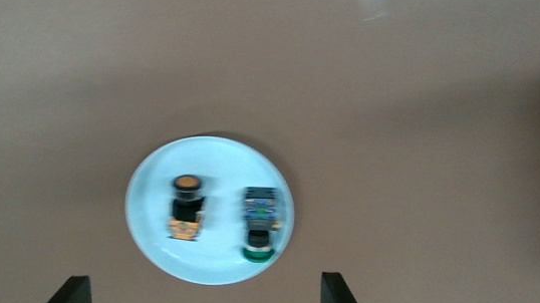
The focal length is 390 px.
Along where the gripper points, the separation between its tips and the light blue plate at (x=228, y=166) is 27 cm.
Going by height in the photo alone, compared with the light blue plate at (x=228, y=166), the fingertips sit lower.
